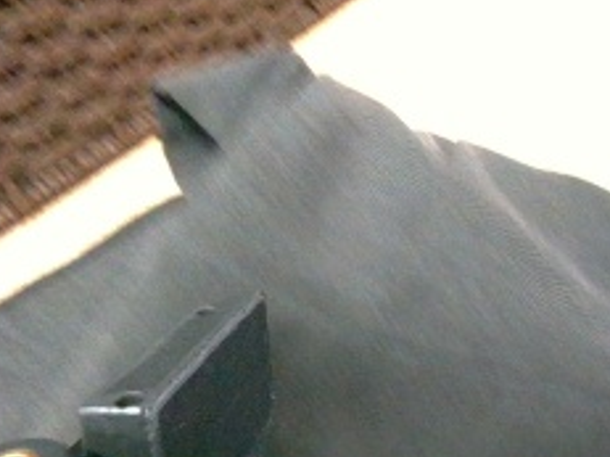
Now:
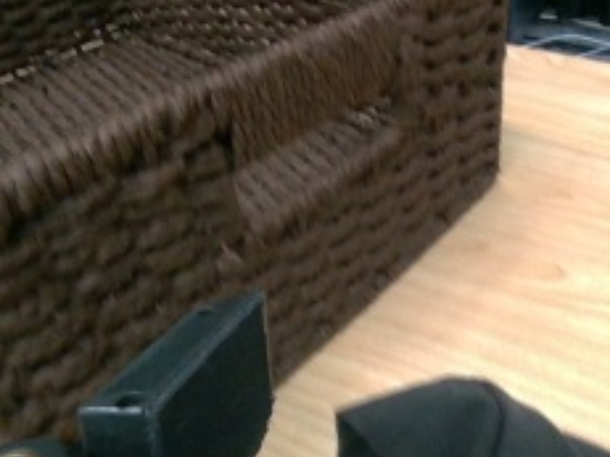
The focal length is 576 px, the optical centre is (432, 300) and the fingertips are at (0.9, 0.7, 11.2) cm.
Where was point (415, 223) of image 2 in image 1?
[275, 1]
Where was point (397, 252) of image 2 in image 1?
[256, 30]
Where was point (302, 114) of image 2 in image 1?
out of view
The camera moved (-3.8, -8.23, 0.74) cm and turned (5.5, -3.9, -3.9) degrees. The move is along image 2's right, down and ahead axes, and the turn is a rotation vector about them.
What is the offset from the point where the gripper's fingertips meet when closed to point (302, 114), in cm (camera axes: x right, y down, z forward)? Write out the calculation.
Match in image 1: out of view, so can't triangulate
Estimated depth ≈ 18.0 cm
Right of the camera = (x - centre x) × depth / focal length = (302 - 432) × 18.0 / 576 = -4.1 cm
Down from the camera = (y - centre y) × depth / focal length = (114 - 300) × 18.0 / 576 = -5.8 cm
From the fingertips = (right, down, depth) - fingertips = (-4.1, -5.8, 18.0) - (0.9, 0.7, 11.2) = (-5.0, -6.5, 6.8) cm
Is that point where the fingertips would close? no
